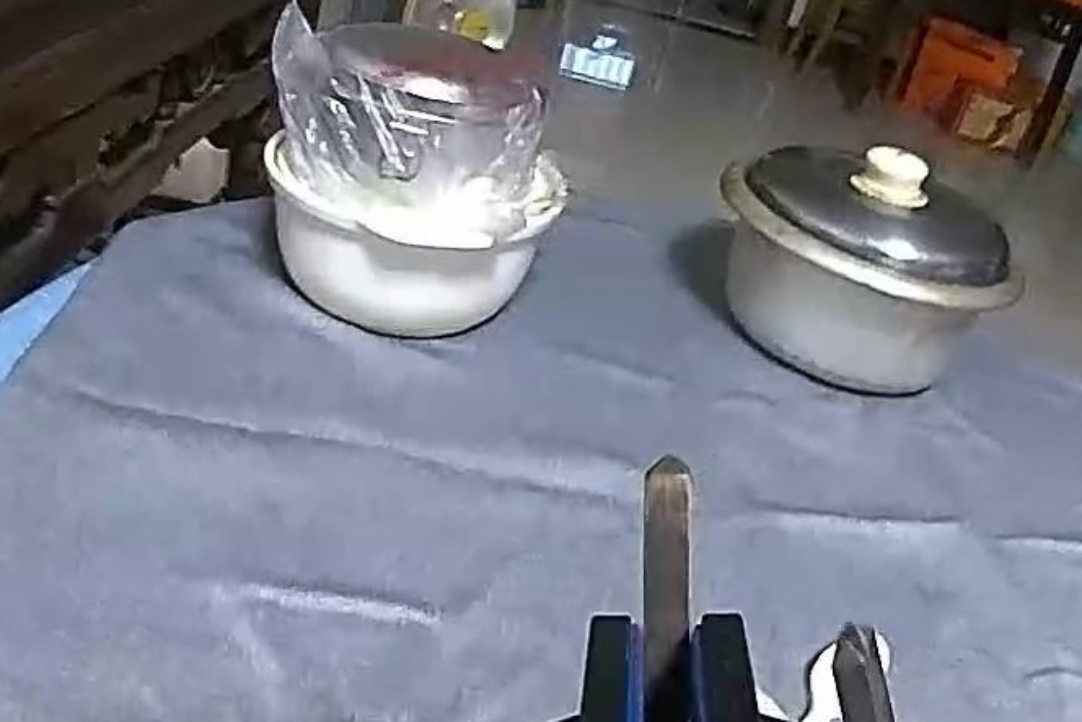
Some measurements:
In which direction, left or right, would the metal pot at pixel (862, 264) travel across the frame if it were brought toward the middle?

left

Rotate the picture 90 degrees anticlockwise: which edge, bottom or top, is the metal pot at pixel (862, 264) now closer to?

top

